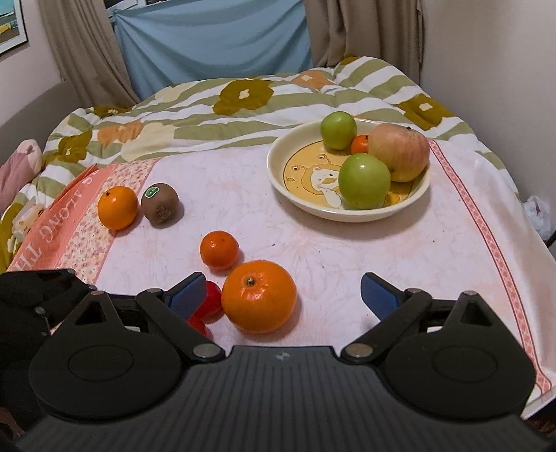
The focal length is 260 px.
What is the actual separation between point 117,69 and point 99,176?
1269 millimetres

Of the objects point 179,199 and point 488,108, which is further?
point 488,108

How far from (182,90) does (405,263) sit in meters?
1.27

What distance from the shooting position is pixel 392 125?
0.861 ft

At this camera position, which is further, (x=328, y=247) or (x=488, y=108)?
(x=488, y=108)

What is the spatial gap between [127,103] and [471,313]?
177.5cm

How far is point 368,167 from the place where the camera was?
0.787 ft

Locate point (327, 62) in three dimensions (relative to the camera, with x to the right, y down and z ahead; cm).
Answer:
(24.1, -79.1, 118.1)

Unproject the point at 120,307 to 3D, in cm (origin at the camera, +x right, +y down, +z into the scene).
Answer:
(-5.9, 3.4, 7.7)

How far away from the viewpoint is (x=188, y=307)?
10.9 centimetres

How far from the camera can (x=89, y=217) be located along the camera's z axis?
1.095ft

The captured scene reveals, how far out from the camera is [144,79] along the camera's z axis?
1.35 meters

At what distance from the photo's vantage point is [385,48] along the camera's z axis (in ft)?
3.69

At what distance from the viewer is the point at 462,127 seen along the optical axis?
0.61 metres

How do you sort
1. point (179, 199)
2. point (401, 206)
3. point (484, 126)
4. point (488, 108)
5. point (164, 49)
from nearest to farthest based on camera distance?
point (401, 206)
point (179, 199)
point (488, 108)
point (484, 126)
point (164, 49)

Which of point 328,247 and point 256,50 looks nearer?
point 328,247

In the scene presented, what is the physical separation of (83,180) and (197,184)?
0.27m

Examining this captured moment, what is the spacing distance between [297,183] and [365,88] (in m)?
0.89

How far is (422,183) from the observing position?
9.78 inches

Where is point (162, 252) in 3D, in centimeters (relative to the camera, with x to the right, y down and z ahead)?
(-13.4, 4.3, 27.0)

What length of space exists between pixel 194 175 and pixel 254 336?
9.99 inches

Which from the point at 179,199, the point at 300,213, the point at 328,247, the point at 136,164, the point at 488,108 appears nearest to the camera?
the point at 328,247

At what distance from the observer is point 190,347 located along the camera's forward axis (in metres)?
0.06
